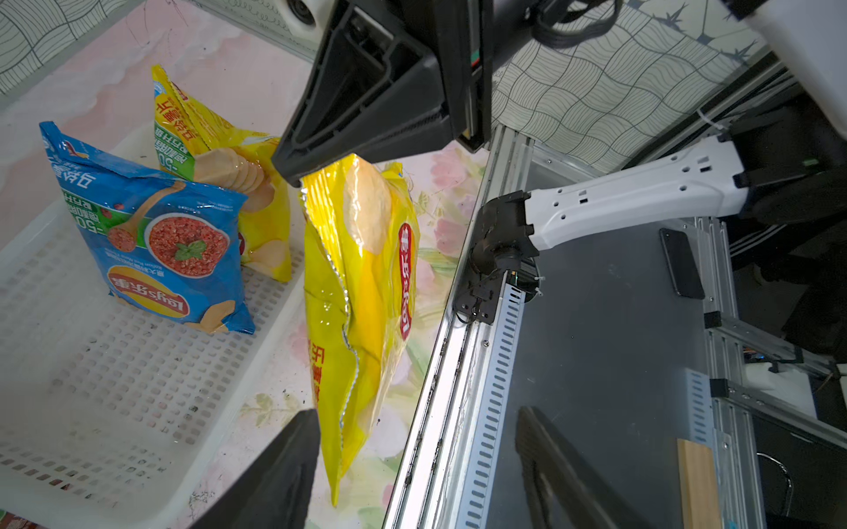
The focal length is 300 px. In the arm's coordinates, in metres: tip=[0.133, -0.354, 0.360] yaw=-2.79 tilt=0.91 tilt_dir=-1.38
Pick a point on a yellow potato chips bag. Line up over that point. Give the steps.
Yellow potato chips bag: pixel (362, 284)
Spot straight below the gripper: (368, 406)
Offset right in the picture ≈ -0.021 m
Offset up in the picture ≈ 0.053 m
Picture right, in the arm's axes = (cos(yaw), sin(yaw)) = (cos(-2.79), sin(-2.79)) = (-0.939, -0.344)
Picture up, in the arm's axes = (-sin(yaw), cos(yaw)) = (0.344, -0.939)
Move = offset right · picture right + offset up · picture up = -0.021 · (-0.939, -0.344) + 0.053 · (0.344, -0.939) = (0.038, -0.043) m
New position = tip + move = (0.133, -0.354) + (0.038, -0.043) = (0.171, -0.397) m
Distance to move = √(0.038² + (-0.043)²) = 0.057 m
Lined up already (within 0.02 m)? 0.057 ≥ 0.02, so no
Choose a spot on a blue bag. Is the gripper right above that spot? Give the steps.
Blue bag: pixel (155, 237)
Spot straight below the gripper: (368, 406)
Offset right in the picture ≈ -0.201 m
Offset up in the picture ≈ 0.130 m
Picture right, in the arm's axes = (cos(yaw), sin(yaw)) = (cos(-2.79), sin(-2.79)) = (-0.939, -0.344)
Picture up, in the arm's axes = (-sin(yaw), cos(yaw)) = (0.344, -0.939)
Move = offset right · picture right + offset up · picture up = -0.201 · (-0.939, -0.344) + 0.130 · (0.344, -0.939) = (0.233, -0.053) m
New position = tip + move = (0.133, -0.354) + (0.233, -0.053) = (0.366, -0.407) m
Distance to move = √(0.233² + (-0.053)²) = 0.239 m
Lined up (within 0.02 m)? 0.239 ≥ 0.02, so no
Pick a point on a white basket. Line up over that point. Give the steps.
White basket: pixel (115, 390)
Spot straight below the gripper: (368, 406)
Offset right in the picture ≈ -0.295 m
Offset up in the picture ≈ 0.019 m
Picture right, in the arm's axes = (cos(yaw), sin(yaw)) = (cos(-2.79), sin(-2.79)) = (-0.939, -0.344)
Picture up, in the arm's axes = (-sin(yaw), cos(yaw)) = (0.344, -0.939)
Move = offset right · picture right + offset up · picture up = -0.295 · (-0.939, -0.344) + 0.019 · (0.344, -0.939) = (0.284, 0.084) m
New position = tip + move = (0.133, -0.354) + (0.284, 0.084) = (0.417, -0.270) m
Distance to move = √(0.284² + 0.084²) = 0.296 m
Lined up already (within 0.02 m)? 0.296 ≥ 0.02, so no
